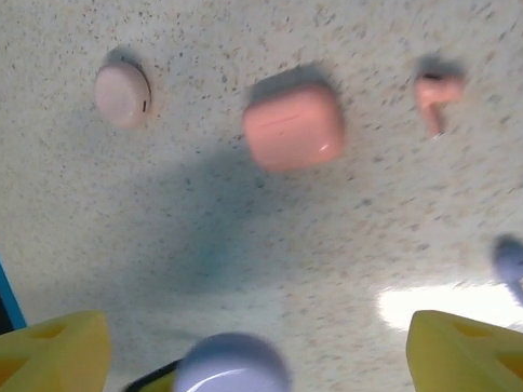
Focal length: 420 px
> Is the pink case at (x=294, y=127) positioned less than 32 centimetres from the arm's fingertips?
yes
